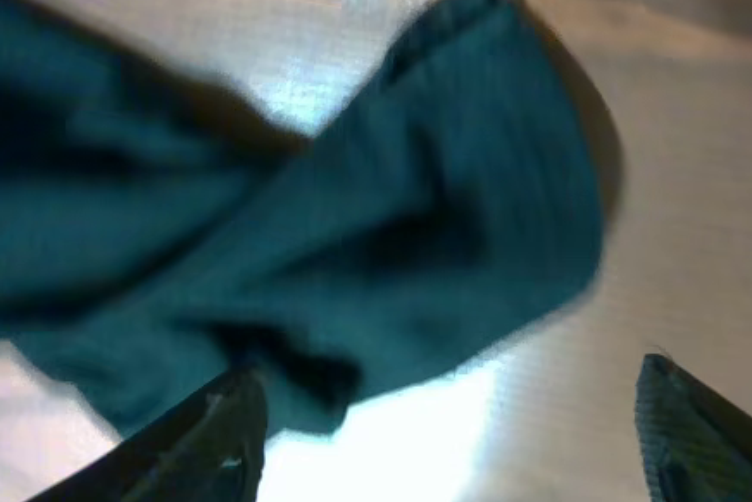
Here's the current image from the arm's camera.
**Question:** remaining TCP advance to the fabric at (166, 257)? I need it in inches.
**Answer:** 3.8 inches

**Question:** how far left-right is the fabric at (166, 257) relative to the hand
I need it in inches.
**Answer:** Left: 3.9 inches

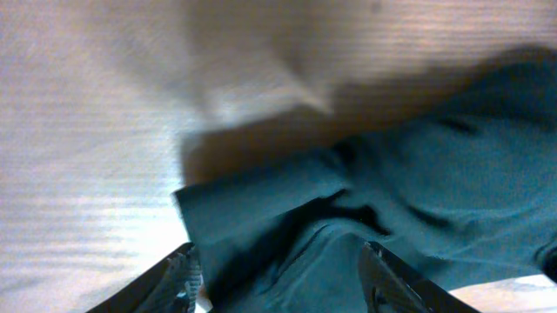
**Question:** remaining TCP advance to the fabric at (436, 187)? I need it in inches.
**Answer:** 1.4 inches

**Question:** how far left-right is the fabric at (436, 187) relative to the hand
I need it in inches.
**Answer:** Right: 2.8 inches

